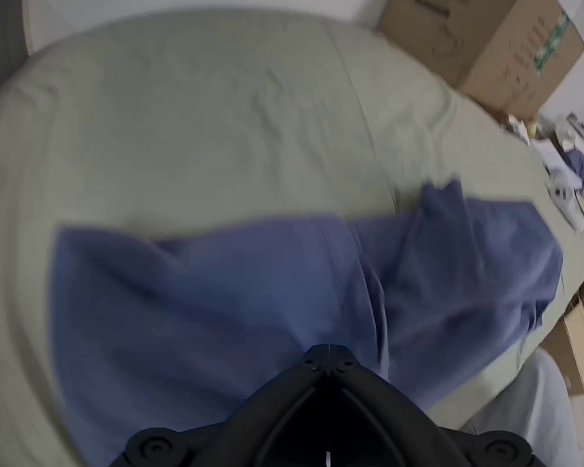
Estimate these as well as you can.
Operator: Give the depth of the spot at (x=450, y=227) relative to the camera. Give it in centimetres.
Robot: Approximately 16.6 cm
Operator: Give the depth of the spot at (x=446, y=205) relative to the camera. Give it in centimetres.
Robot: Approximately 17.7 cm
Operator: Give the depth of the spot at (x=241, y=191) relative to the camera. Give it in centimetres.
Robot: Approximately 20.0 cm
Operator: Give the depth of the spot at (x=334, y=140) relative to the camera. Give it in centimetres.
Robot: Approximately 25.8 cm
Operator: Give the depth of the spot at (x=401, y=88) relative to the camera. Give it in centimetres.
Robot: Approximately 40.6 cm
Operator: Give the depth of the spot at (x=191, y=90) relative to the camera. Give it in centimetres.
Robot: Approximately 27.5 cm
